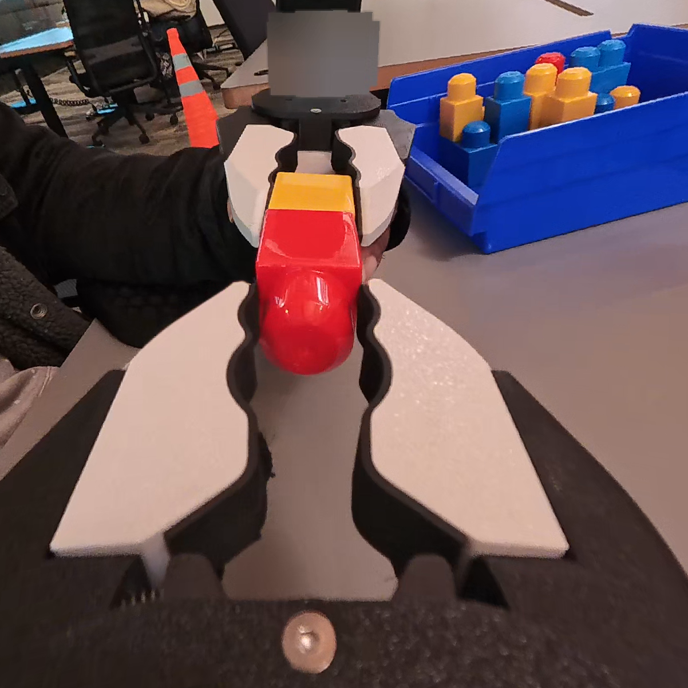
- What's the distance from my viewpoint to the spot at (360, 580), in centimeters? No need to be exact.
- 22 cm.
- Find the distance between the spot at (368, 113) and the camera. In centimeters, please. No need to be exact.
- 24 cm.
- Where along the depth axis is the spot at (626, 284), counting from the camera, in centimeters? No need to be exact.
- 35 cm.
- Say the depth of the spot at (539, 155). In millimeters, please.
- 334 mm.
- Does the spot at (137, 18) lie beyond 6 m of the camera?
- No.
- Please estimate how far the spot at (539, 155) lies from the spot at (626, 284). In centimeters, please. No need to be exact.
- 11 cm.
